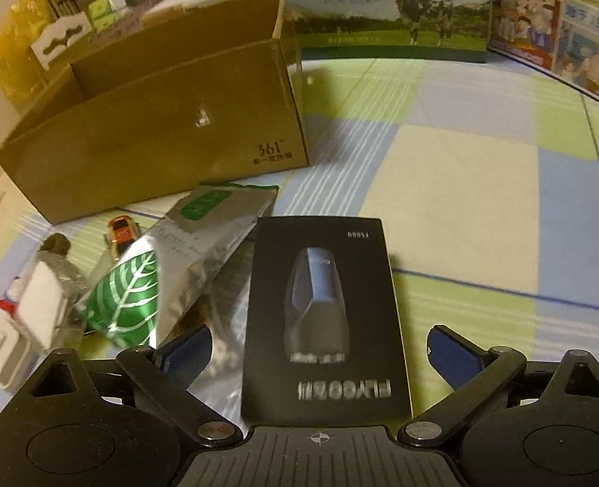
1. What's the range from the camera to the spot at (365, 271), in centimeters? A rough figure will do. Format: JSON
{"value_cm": 19}
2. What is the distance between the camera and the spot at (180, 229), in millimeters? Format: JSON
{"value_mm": 227}
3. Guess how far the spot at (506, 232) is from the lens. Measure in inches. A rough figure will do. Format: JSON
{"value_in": 9}
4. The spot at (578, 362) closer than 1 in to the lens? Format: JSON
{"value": false}
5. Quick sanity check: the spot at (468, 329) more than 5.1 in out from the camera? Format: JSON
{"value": true}
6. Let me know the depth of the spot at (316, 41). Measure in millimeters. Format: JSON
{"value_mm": 435}
